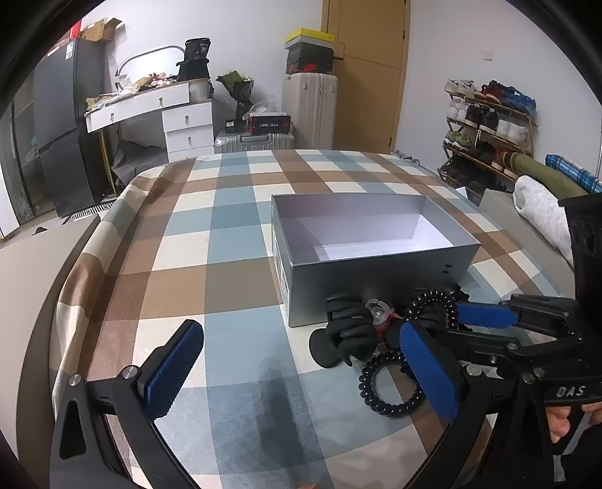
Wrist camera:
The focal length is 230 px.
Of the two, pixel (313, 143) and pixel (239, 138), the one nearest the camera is pixel (239, 138).
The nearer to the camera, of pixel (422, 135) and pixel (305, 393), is pixel (305, 393).
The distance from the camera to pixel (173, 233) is 25.7 cm.
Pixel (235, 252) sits 23.6 cm from the camera.
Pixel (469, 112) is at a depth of 91.8 cm.
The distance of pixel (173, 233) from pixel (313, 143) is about 142.5 cm.
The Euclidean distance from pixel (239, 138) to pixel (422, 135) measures 162.3 cm.
